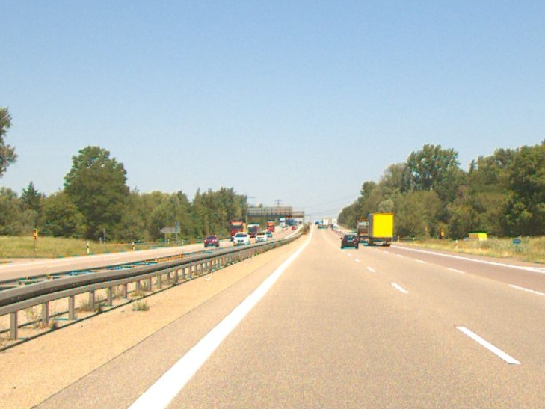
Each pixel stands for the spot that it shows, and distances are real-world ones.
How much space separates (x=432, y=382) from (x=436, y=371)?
3.51 feet

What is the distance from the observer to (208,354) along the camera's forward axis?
1586 centimetres

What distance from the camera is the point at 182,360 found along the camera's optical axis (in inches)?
585

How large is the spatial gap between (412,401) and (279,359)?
13.1 feet

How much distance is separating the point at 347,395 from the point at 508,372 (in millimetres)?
2787

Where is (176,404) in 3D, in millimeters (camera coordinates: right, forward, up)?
(-867, 11008, -1736)

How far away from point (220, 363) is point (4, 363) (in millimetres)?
2550

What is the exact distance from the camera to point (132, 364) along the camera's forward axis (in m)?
14.3

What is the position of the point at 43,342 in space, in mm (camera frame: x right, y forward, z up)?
(-3214, 17221, -1865)

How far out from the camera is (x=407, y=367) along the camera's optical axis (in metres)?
14.1

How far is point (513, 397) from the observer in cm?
1141

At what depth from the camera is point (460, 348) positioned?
16541 mm

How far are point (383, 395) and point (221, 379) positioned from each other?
1985 mm

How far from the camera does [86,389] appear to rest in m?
11.9

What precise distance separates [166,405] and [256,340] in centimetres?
671

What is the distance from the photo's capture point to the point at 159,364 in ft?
46.8

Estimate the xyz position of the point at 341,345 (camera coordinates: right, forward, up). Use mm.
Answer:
(959, 16810, -1884)

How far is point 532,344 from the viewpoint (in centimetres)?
1730
